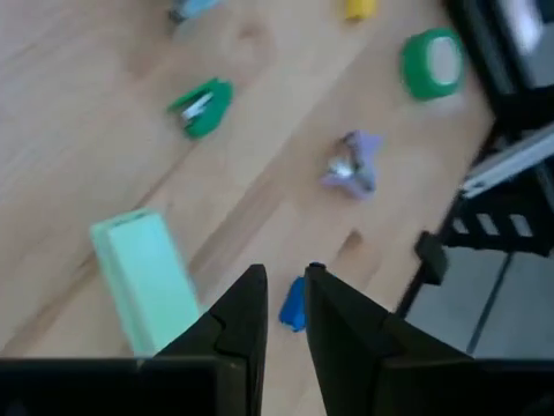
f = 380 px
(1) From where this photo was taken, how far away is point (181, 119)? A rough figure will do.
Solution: Around 0.22 m
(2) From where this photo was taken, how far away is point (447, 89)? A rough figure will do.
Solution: Around 0.35 m
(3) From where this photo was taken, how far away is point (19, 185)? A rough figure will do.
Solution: Around 0.17 m
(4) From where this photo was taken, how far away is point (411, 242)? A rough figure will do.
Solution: Around 0.36 m
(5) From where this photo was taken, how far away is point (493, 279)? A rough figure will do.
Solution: Around 2.15 m
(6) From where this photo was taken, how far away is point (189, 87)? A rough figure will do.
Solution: Around 0.23 m
